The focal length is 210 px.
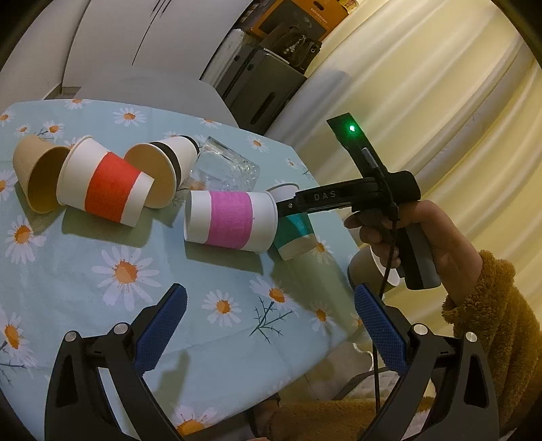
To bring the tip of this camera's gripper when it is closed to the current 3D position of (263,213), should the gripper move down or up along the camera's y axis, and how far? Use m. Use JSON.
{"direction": "up", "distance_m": 0.049}

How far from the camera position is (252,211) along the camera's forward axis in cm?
21.5

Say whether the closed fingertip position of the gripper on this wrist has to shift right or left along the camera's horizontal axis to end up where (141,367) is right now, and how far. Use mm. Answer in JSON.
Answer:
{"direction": "left", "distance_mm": 51}

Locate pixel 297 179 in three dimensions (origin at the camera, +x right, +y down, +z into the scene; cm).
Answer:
(6.1, -11.3, 48.6)

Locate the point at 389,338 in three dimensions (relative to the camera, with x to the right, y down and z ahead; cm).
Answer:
(5.0, 4.7, 6.9)

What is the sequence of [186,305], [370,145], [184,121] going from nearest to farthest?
[186,305] < [370,145] < [184,121]

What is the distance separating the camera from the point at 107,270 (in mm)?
145

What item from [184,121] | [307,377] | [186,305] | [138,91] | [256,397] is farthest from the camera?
[307,377]

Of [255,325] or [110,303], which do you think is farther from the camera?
[255,325]

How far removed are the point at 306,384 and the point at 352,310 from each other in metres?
0.513

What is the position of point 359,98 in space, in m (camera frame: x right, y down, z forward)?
(0.421, -0.618, 0.803)

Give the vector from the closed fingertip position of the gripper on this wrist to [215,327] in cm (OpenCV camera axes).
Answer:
(-5.4, 6.1, 5.0)

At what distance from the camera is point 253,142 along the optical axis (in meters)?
0.477

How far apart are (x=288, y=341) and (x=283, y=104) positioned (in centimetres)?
116.9

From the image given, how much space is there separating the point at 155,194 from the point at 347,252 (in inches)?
14.51

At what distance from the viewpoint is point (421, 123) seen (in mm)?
632

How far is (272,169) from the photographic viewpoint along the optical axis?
0.443 metres

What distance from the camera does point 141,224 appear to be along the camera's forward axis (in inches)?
7.67

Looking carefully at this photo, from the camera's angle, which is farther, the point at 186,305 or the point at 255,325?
the point at 255,325

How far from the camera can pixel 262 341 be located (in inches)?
7.78

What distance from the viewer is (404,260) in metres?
0.195

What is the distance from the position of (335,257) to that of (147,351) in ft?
1.175

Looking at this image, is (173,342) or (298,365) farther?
(298,365)

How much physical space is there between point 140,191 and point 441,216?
291 mm

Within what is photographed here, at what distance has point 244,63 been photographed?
0.850 m

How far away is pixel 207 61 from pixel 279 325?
1.523m

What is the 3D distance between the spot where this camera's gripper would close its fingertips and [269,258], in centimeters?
15.0
